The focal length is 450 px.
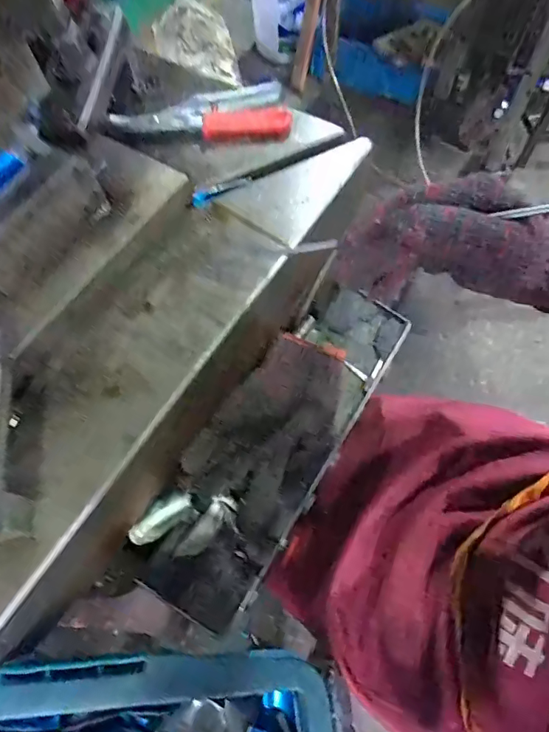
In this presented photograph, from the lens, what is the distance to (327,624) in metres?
0.51

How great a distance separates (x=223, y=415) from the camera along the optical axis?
461 millimetres

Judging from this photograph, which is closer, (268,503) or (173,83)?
(268,503)

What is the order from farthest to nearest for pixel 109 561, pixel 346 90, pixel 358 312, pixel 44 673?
pixel 346 90
pixel 358 312
pixel 109 561
pixel 44 673

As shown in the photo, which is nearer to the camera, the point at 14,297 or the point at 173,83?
the point at 14,297

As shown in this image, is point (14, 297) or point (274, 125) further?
point (274, 125)

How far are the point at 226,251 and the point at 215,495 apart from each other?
233 millimetres

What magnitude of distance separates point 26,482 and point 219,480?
17.3 centimetres

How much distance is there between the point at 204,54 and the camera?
1.79 metres

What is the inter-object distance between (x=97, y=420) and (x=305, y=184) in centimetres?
28.9

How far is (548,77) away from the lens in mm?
1327

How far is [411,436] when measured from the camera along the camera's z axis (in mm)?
581

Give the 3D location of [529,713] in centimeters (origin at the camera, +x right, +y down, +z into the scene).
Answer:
(16.9, 23.0, 29.7)

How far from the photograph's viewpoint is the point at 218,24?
188.8 cm

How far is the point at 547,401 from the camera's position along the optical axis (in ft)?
3.99

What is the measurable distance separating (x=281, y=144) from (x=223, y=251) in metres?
0.15

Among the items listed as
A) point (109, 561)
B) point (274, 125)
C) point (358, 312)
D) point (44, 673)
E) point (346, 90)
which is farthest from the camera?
point (346, 90)

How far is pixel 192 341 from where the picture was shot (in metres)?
0.38

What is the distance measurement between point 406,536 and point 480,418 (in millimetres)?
163

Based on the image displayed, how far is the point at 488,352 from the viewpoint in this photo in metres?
1.19

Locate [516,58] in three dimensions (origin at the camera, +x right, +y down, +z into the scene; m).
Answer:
(0.608, -0.770, 1.132)

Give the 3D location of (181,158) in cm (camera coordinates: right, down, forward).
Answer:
(-9.6, -21.4, 46.8)

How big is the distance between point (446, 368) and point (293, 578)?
0.85 metres
